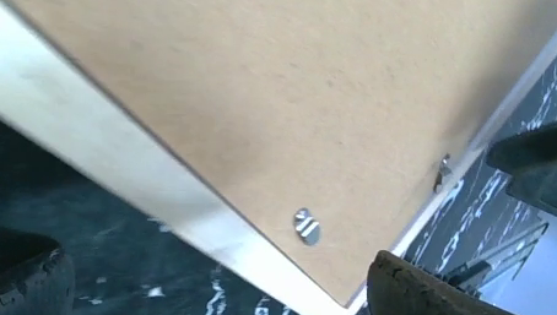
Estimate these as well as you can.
So which is further, the point at x=513, y=53 or the point at x=206, y=278? Tell me briefly. The point at x=513, y=53 is further away.
How far from the camera would you say the point at x=43, y=88 is? Tell me briefly. 10.4 cm, roughly.
What's nearer the camera in this picture, the point at x=86, y=193 or the point at x=312, y=294? Tell me briefly. It's the point at x=86, y=193.
What's the depth to the point at x=291, y=96? Tell me briefly. Roughly 16.4 cm from the viewpoint.
i need the depth for the point at x=268, y=76
Tell me briefly. The depth is 15.2 cm.
